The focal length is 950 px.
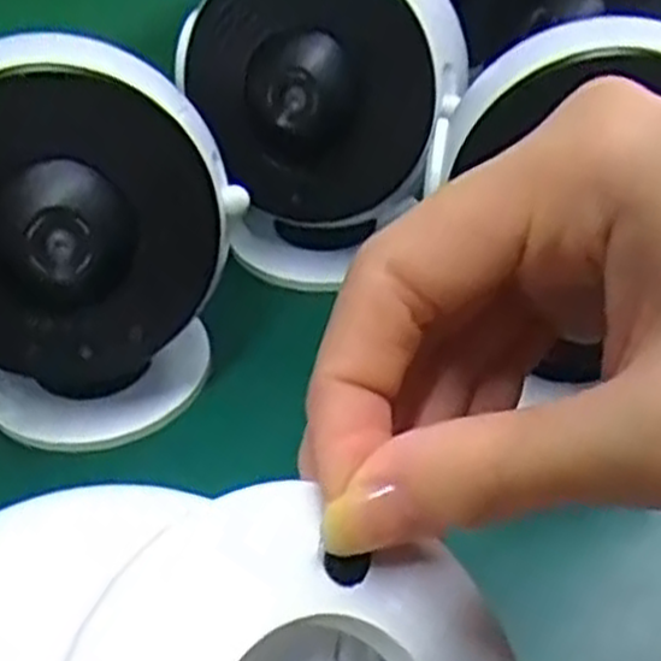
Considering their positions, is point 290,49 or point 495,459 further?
point 290,49

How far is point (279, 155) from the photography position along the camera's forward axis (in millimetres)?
356

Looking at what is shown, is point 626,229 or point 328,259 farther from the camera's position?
point 328,259

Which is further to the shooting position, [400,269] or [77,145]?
[77,145]

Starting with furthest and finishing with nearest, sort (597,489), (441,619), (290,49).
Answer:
(290,49)
(441,619)
(597,489)

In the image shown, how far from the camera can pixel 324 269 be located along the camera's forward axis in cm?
38.8

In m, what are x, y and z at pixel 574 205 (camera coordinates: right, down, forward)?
(0.033, -0.017, 0.130)

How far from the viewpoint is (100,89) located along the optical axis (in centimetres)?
28.2

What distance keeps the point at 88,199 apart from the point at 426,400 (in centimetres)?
15.8

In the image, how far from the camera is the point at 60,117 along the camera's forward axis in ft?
0.92

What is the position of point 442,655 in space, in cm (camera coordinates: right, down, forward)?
(1.8, 5.2, 14.8)

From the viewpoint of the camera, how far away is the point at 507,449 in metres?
0.13

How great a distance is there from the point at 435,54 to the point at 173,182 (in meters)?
0.11

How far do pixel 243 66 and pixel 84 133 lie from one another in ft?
0.29

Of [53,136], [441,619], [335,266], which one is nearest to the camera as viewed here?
[441,619]

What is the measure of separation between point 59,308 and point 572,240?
201 mm

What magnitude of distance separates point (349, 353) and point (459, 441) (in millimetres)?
21

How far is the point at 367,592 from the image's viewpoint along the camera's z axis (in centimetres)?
14.3

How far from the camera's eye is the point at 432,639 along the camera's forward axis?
0.15 m

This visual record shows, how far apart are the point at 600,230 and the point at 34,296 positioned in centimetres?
20.5

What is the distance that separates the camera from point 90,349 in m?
0.31

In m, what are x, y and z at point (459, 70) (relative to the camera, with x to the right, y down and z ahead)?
(0.047, -0.094, 0.350)

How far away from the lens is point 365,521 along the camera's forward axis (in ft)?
0.45
